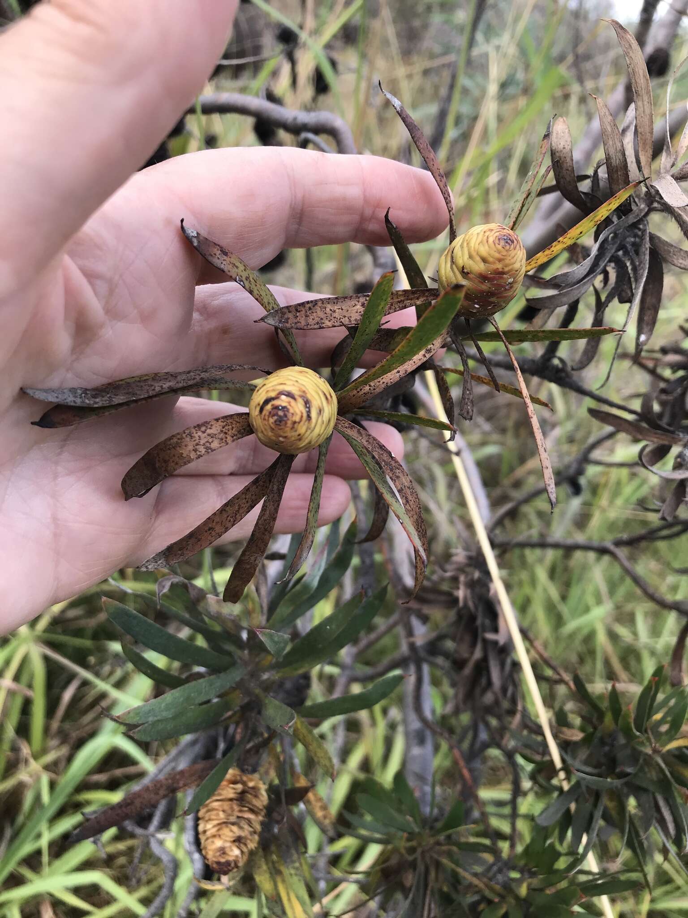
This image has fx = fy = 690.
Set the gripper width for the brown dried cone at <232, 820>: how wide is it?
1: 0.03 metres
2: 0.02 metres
2: 0.02 metres
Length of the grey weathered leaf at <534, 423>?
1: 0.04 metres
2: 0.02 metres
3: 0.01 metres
1: 0.04 metres
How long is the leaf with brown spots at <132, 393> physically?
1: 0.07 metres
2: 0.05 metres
2: 0.05 metres
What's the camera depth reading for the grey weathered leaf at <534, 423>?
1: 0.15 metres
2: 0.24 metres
1: 0.15 metres
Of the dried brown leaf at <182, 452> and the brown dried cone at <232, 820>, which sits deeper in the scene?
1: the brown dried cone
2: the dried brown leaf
1: the brown dried cone
